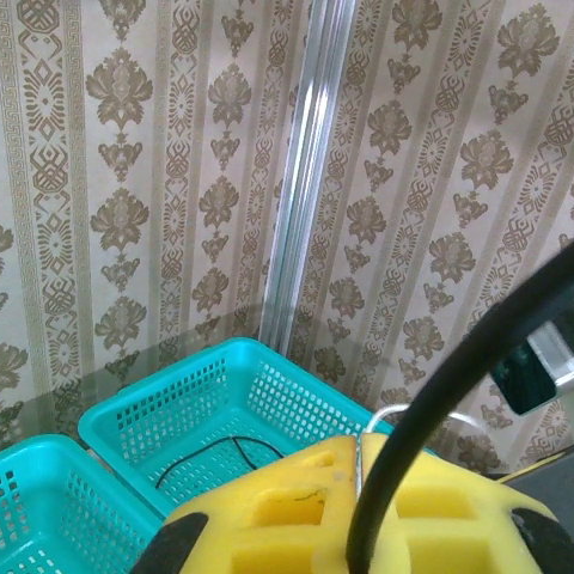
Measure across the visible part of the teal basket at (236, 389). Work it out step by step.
True size ≈ 26.3 cm
Edge pixels: (110, 465), (313, 377)
Size in the image = √((313 − 110)² + (465 − 377)²) = 221 px
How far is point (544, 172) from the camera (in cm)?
54.4
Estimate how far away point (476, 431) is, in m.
0.692
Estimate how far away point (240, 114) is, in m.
0.583
